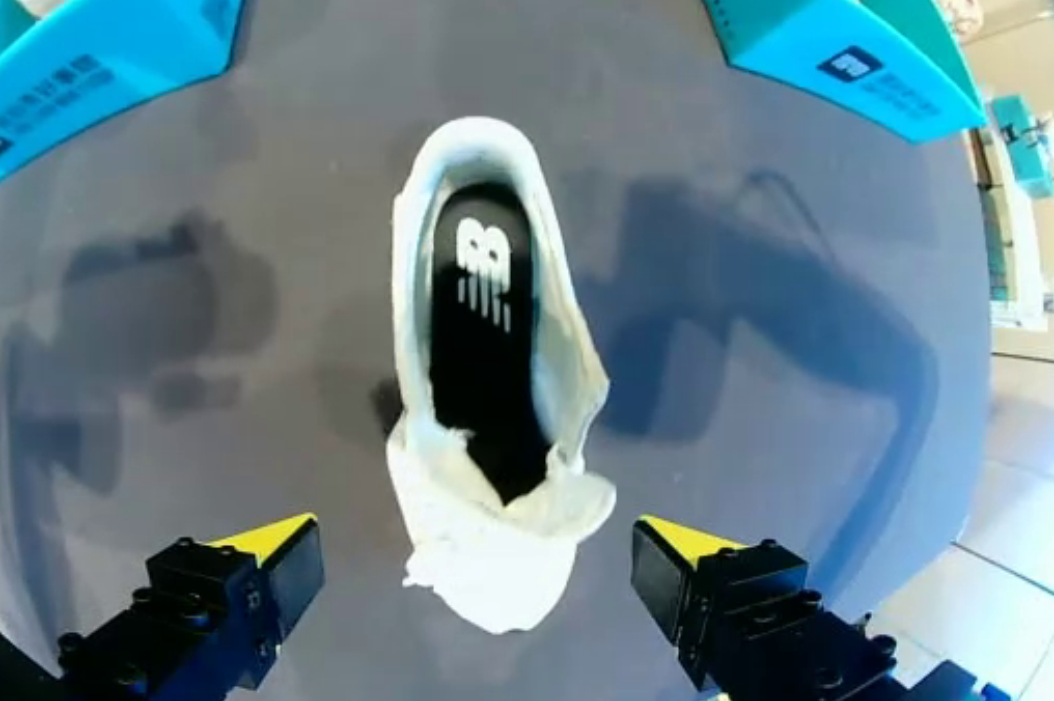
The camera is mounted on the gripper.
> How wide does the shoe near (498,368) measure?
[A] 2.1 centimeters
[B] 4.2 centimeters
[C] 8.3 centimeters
[C]
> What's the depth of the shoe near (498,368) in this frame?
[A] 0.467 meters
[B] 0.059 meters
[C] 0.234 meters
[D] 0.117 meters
[C]
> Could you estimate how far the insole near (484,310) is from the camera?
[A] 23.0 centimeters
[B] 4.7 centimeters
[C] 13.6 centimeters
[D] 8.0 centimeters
[A]
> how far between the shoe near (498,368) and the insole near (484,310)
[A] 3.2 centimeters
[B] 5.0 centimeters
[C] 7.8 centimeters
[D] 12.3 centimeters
[A]
